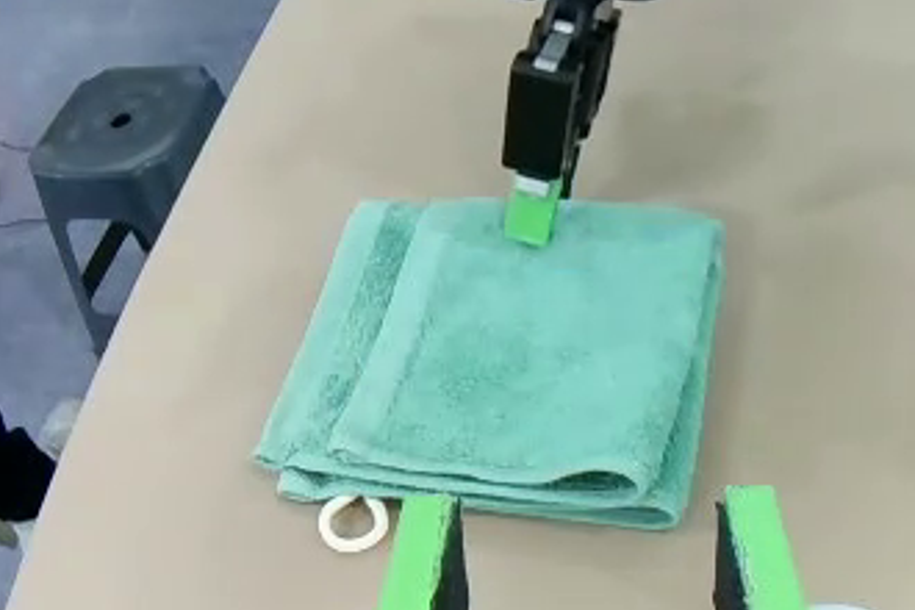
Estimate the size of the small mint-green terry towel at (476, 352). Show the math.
Real span ~ 19.6 cm
Edge pixels: (304, 339), (705, 371)
Span in pixels = sqrt((705 - 304)**2 + (371 - 339)**2) = 402 px
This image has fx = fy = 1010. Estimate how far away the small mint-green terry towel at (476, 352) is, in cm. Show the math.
Distance = focal length * real span / span in pixels = 1010 * 19.6 / 402 = 49.2 cm
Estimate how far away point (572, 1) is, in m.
0.419
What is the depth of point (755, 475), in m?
0.425
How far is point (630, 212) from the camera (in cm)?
52.8
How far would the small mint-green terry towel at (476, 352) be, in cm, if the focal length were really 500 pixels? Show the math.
Distance = focal length * real span / span in pixels = 500 * 19.6 / 402 = 24.4 cm
